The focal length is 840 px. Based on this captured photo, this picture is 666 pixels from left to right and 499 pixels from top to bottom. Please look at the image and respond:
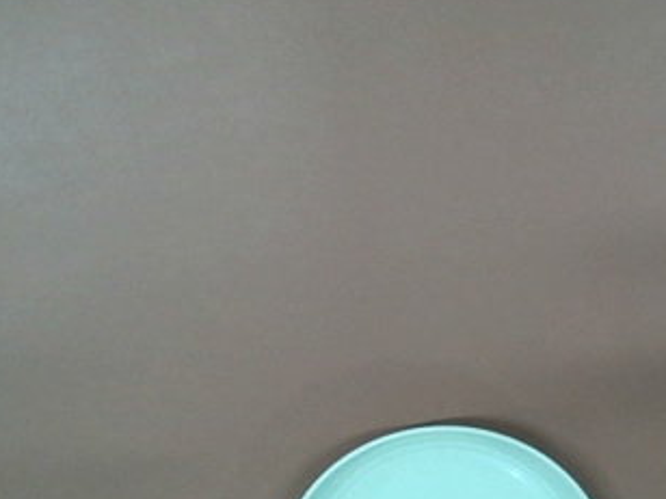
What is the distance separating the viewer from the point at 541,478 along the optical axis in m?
0.479

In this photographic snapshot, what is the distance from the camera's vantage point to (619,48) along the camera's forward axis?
0.449m

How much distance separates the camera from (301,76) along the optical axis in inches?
18.74

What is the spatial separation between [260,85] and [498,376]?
215 millimetres

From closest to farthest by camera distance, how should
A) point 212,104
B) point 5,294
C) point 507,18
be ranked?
point 507,18
point 212,104
point 5,294

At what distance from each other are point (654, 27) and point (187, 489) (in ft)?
1.258

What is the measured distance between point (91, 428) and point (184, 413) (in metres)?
0.058

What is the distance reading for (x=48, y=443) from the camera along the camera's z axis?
20.73 inches

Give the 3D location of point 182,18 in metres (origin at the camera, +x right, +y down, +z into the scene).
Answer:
(-0.081, -0.127, 0.481)

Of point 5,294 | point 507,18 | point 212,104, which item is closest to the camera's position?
point 507,18

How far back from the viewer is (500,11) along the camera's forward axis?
45.6 centimetres

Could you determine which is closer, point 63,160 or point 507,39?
point 507,39

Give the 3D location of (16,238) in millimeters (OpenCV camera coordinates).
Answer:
(-180, -6, 511)

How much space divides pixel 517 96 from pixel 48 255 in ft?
0.934

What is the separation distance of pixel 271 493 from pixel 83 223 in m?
0.194

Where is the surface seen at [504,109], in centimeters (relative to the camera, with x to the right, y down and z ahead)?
(9.6, -7.8, 46.2)

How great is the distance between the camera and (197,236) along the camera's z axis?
1.627 ft

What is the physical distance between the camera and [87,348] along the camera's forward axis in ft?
1.687

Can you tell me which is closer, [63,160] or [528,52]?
[528,52]

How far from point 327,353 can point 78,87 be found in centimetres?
20.5

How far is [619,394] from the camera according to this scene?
473mm

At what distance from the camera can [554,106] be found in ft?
1.503
